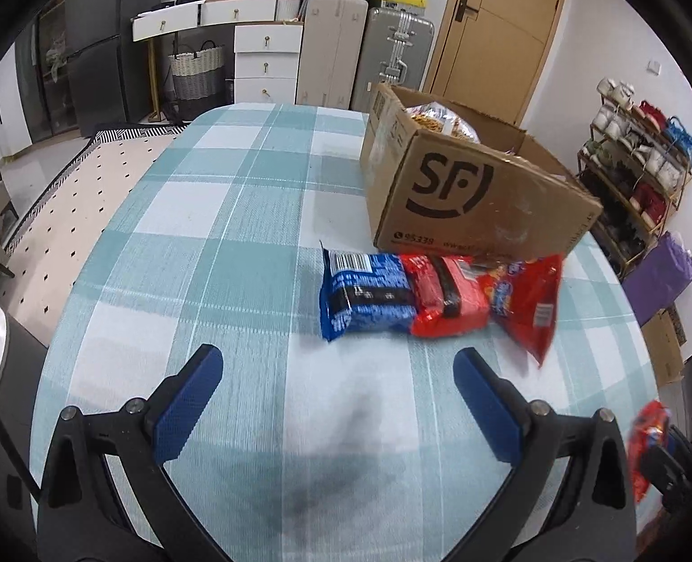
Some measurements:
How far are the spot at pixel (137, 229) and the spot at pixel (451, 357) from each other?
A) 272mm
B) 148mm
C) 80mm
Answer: A)
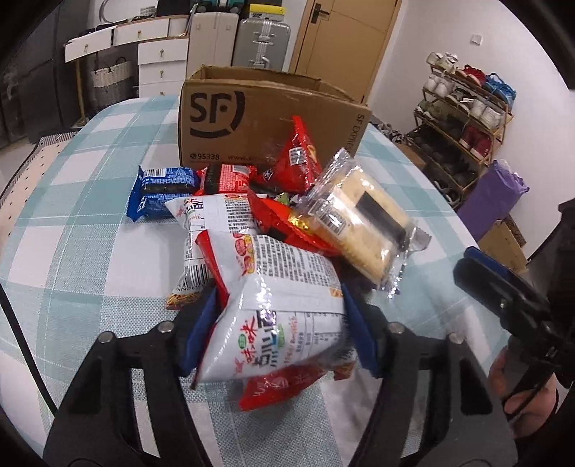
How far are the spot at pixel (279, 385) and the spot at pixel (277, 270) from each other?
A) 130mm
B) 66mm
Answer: B)
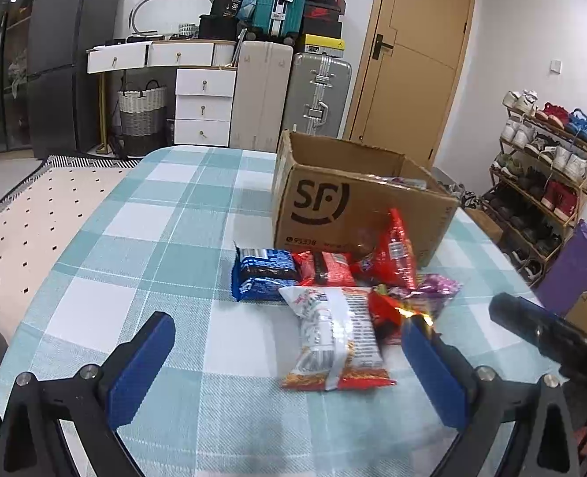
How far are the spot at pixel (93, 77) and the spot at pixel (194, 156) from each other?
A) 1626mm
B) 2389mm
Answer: A)
